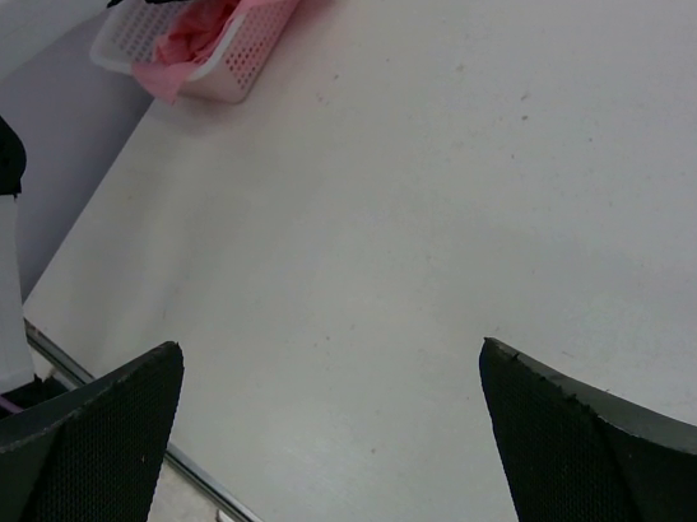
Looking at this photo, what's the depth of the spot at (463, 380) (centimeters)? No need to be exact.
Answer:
approximately 46 centimeters
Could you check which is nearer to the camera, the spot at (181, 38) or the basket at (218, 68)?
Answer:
the basket at (218, 68)
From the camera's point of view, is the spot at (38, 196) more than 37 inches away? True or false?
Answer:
false
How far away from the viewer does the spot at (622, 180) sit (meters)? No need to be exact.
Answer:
approximately 0.47 meters
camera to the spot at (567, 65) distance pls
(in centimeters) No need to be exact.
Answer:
approximately 54 centimeters
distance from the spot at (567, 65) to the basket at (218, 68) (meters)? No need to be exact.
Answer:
approximately 0.40 meters
